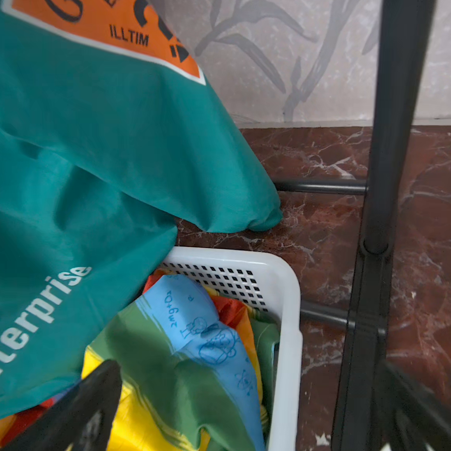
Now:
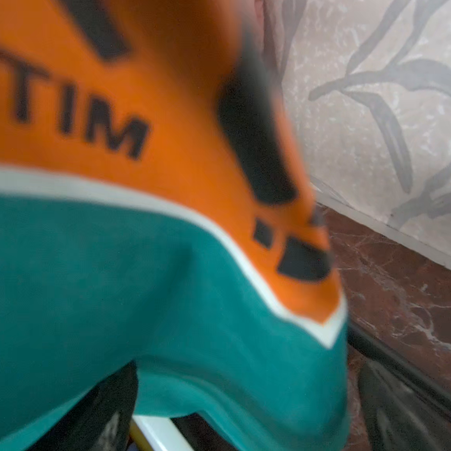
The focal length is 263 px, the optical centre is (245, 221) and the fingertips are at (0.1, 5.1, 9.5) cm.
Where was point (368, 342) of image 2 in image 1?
[289, 185]
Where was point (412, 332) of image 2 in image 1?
[313, 170]
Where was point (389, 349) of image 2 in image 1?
[302, 183]
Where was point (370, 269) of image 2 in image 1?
[281, 150]
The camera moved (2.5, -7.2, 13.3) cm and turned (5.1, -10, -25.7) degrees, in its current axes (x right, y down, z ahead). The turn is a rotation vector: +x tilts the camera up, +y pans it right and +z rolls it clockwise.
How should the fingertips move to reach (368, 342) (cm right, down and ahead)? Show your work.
Match in image 1: (289, 185)
Lens distortion: small, but non-square pixels can throw off triangulation
Depth: about 23.6 cm
Right of the camera: about 11.0 cm
Down from the camera: about 10.2 cm
Offset = (right, down, depth) - fingertips = (11.0, 10.2, 23.6) - (0.1, 5.1, 9.5) = (10.9, 5.1, 14.1) cm
Between the fingers? no
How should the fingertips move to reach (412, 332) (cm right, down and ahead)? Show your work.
Match in image 1: (313, 170)
Lens distortion: small, but non-square pixels can throw off triangulation
Depth: about 25.4 cm
Right of the camera: about 16.2 cm
Down from the camera: about 10.1 cm
Offset = (right, down, depth) - fingertips = (16.2, 10.1, 25.4) - (0.1, 5.1, 9.5) = (16.1, 5.0, 15.9) cm
Between the fingers? no
